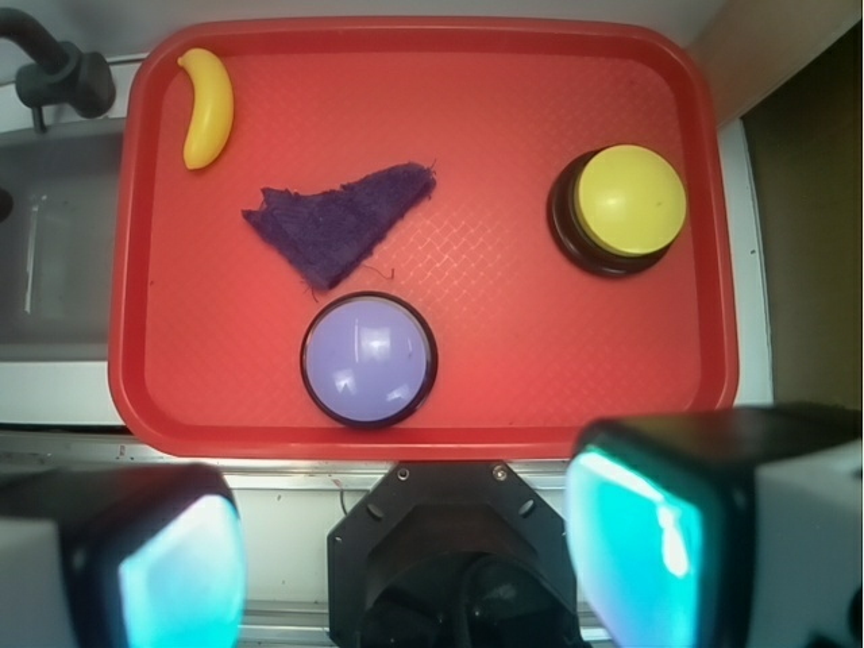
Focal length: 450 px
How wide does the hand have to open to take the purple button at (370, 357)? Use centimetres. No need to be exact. The true width of the purple button at (370, 357) is 8cm.
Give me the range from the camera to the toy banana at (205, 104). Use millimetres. The distance between the lens and the toy banana at (205, 104) is 286mm.
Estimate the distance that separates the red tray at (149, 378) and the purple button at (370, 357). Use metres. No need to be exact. Measured in 3D, the distance from the red tray at (149, 378) to the purple button at (370, 357) is 0.15m.
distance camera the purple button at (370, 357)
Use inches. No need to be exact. Looking through the camera, the purple button at (370, 357) is about 10in away.
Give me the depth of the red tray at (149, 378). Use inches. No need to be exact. The estimated depth of the red tray at (149, 378) from the camera is 11in.
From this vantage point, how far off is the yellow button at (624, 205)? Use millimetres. From where the picture was taken, the yellow button at (624, 205) is about 265mm away.
